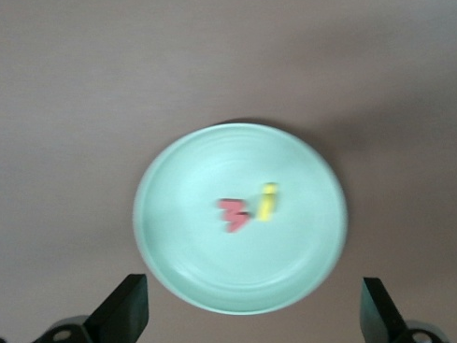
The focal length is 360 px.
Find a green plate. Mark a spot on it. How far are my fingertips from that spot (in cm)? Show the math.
Where the fingertips would meet: pixel (255, 295), depth ≈ 16.4 cm
Green plate: pixel (235, 256), depth ≈ 37.9 cm
Forward = object depth - fingertip depth = 37.9 - 16.4 = 21.5 cm
Right of the fingertips ≈ -3.5 cm
Down from the fingertips ≈ 4.1 cm
Total distance = sqrt(forward^2 + right^2 + down^2) = sqrt(21.5^2 + (-3.5)^2 + 4.1^2) = 22.2 cm
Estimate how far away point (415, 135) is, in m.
0.36
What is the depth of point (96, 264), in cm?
38.3
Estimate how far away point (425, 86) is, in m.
0.35
